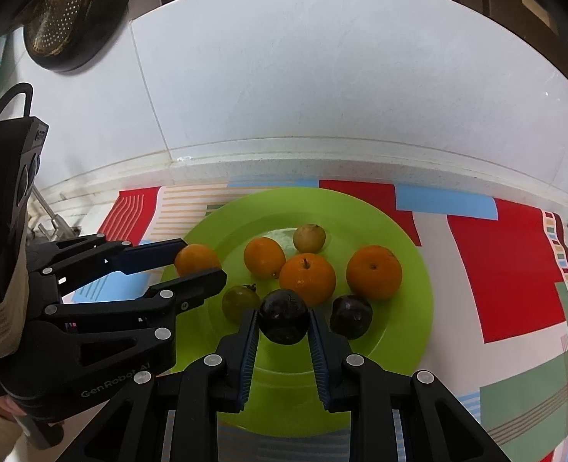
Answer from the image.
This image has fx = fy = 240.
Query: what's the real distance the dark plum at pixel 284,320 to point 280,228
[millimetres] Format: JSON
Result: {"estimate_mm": 128}
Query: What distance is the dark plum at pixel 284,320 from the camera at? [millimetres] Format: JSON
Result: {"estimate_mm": 105}
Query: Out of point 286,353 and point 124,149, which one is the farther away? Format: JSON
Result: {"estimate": "point 124,149"}
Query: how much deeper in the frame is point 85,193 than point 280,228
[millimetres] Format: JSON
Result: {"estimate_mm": 89}
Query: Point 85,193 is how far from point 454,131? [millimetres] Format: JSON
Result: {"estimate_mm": 563}
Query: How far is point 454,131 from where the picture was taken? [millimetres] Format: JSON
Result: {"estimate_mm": 202}
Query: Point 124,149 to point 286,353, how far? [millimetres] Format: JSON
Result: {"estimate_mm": 329}
